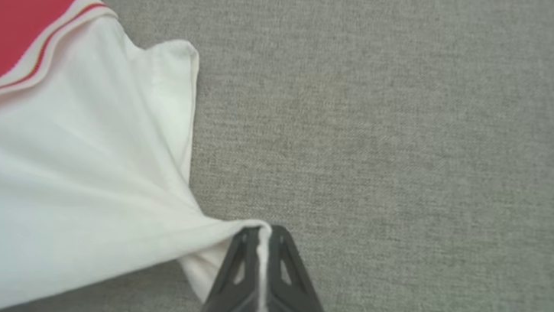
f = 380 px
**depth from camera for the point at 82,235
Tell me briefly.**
The distance between the lens and the point at 82,235 is 12 centimetres.

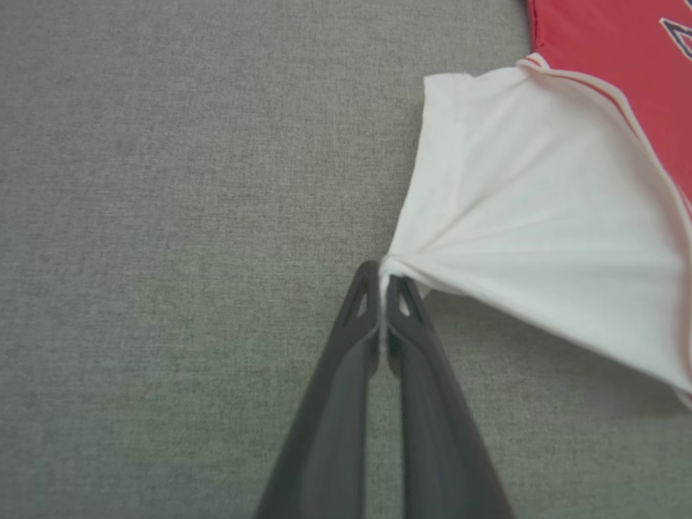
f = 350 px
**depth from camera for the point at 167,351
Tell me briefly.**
The distance between the lens and the point at 167,351 is 12 centimetres.

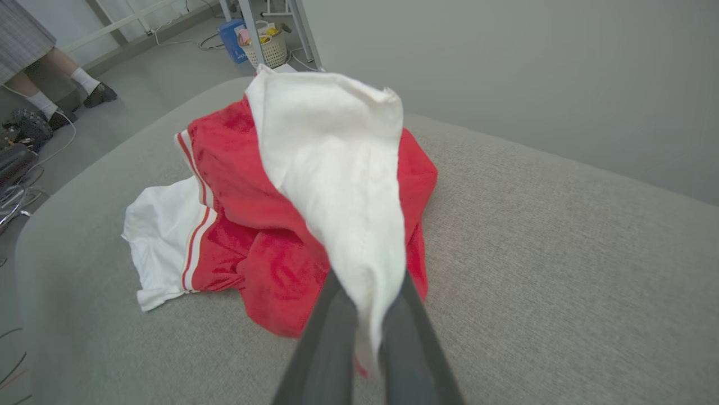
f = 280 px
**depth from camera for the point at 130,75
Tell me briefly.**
The distance between the lens and the point at 130,75 is 217 centimetres.

